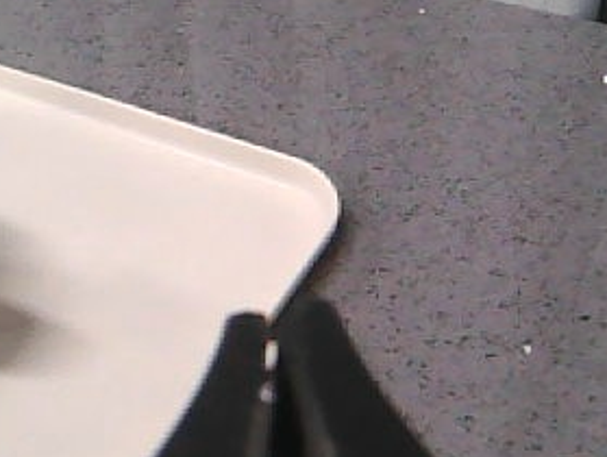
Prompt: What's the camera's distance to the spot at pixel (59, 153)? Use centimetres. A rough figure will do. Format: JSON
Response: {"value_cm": 49}

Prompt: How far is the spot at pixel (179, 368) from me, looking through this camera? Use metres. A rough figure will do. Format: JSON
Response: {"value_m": 0.40}

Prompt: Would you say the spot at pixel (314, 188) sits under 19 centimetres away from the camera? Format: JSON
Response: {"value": false}

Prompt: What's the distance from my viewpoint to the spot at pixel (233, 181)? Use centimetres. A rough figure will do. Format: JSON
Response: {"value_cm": 47}

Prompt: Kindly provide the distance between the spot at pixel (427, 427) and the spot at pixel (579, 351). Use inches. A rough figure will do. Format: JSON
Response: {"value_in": 3}

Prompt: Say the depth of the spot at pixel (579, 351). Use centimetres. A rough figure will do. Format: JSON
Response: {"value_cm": 41}

